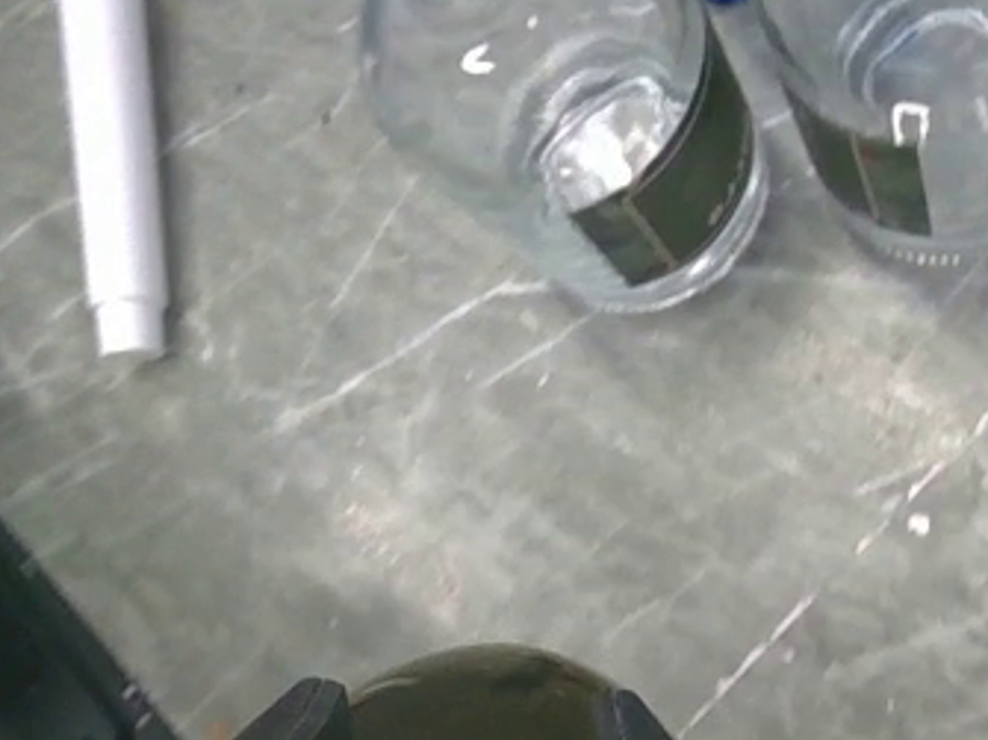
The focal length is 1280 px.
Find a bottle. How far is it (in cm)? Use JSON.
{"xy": [555, 89], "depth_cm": 32.3}
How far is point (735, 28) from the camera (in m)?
0.46
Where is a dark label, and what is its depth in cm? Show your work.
Pixel: (659, 219)
Edge pixels: (614, 266), (741, 92)
Size in the image = √((741 − 614)² + (266 − 92)²) = 215 px
Physical size ≈ 6.3 cm
Distance from the camera = focal length × physical size / size in the image = 1280 × 6.3 / 215 = 37.5 cm
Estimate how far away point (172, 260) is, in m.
0.53
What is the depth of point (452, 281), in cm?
48.8
